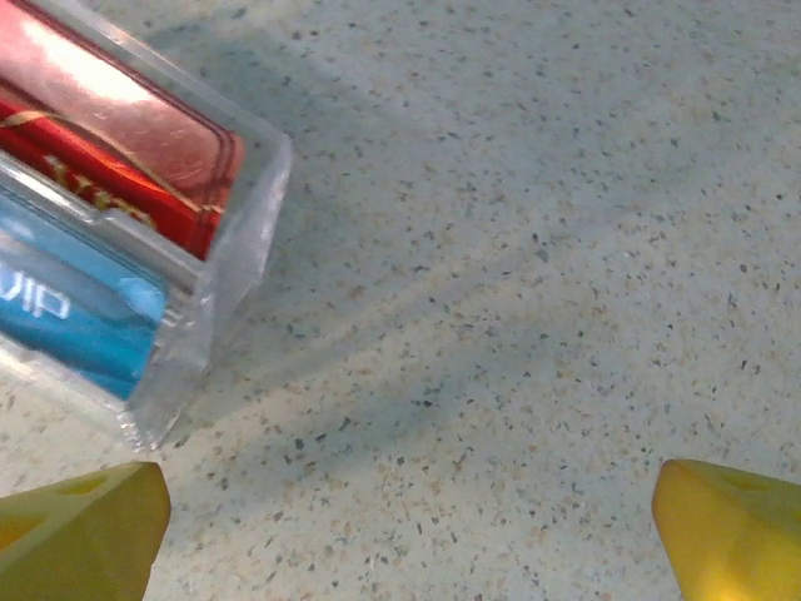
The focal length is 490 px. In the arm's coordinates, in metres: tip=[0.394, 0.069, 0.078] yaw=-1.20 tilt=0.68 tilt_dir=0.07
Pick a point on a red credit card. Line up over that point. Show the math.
Red credit card: pixel (84, 119)
Going straight down, the gripper lands at: (360, 450)
Offset right in the picture ~ -0.069 m
Offset up in the picture ~ 0.077 m
Picture right, in the arm's axes = (cos(yaw), sin(yaw)) = (cos(-1.20), sin(-1.20)) = (0.362, -0.932)
Picture up, in the arm's axes = (-sin(yaw), cos(yaw)) = (0.932, 0.362)
Move = offset right * picture right + offset up * picture up = -0.069 * (0.362, -0.932) + 0.077 * (0.932, 0.362) = (0.047, 0.092) m
Target = tip + move = (0.394, 0.069) + (0.047, 0.092) = (0.441, 0.161) m
Distance to move = sqrt(0.047**2 + 0.092**2) = 0.103 m
Lined up before moving (within 0.02 m)? 0.103 >= 0.02, so no
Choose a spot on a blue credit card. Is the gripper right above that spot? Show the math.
Blue credit card: pixel (79, 303)
Going straight down, the gripper lands at: (360, 450)
Offset right in the picture ~ -0.072 m
Offset up in the picture ~ 0.040 m
Picture right, in the arm's axes = (cos(yaw), sin(yaw)) = (cos(-1.20), sin(-1.20)) = (0.362, -0.932)
Picture up, in the arm's axes = (-sin(yaw), cos(yaw)) = (0.932, 0.362)
Move = offset right * picture right + offset up * picture up = -0.072 * (0.362, -0.932) + 0.040 * (0.932, 0.362) = (0.011, 0.082) m
Target = tip + move = (0.394, 0.069) + (0.011, 0.082) = (0.405, 0.151) m
Distance to move = sqrt(0.011**2 + 0.082**2) = 0.083 m
Lined up (within 0.02 m)? 0.083 >= 0.02, so no
